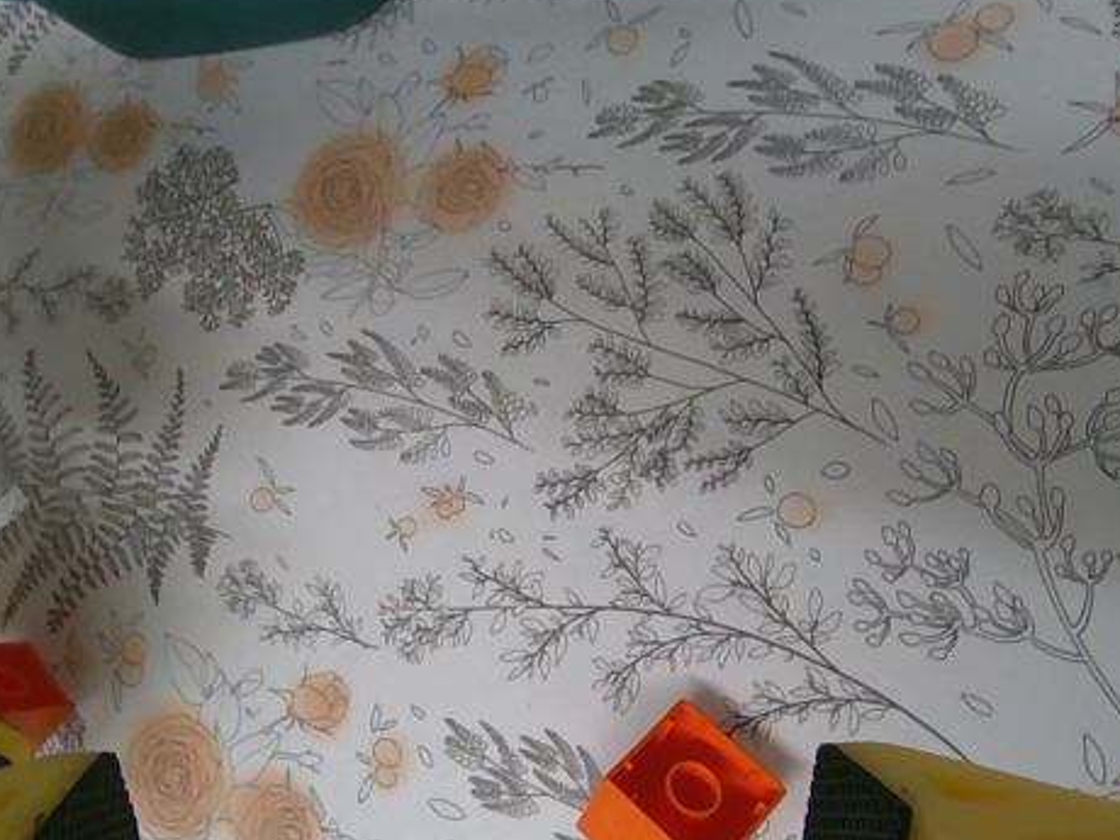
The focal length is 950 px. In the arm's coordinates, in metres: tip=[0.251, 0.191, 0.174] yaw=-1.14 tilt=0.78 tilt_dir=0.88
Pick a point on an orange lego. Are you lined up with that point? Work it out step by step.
Orange lego: pixel (678, 809)
Spot straight below the gripper: (714, 719)
Error right in the image ≈ -0.007 m
Error up in the image ≈ -0.019 m
Image right, in the arm's axes = (cos(yaw), sin(yaw)) = (cos(-1.14), sin(-1.14)) = (0.418, -0.909)
Image up, in the arm's axes = (-sin(yaw), cos(yaw)) = (0.909, 0.418)
Move = error right × image right + error up × image up = -0.007 × (0.418, -0.909) + (-0.019) × (0.909, 0.418) = (-0.020, -0.002) m
Target = tip + move = (0.251, 0.191) + (-0.020, -0.002) = (0.231, 0.189) m
Distance to move = √((-0.020)² + (-0.002)²) = 0.02010 m
Lined up (within 0.02 m)? 0.02010 ≥ 0.02, so no
